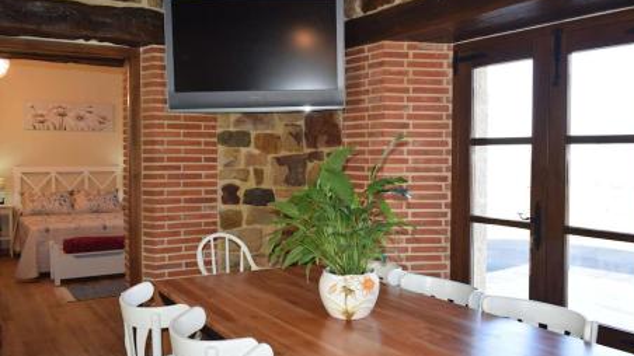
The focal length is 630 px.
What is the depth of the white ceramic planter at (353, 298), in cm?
250.0
